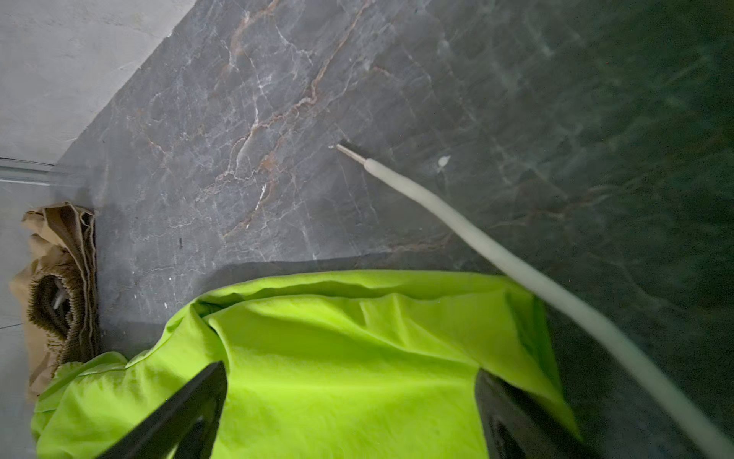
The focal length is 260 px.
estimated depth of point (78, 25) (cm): 23.8
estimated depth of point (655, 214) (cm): 7.5
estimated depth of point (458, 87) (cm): 10.2
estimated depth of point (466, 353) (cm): 8.5
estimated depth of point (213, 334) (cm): 16.0
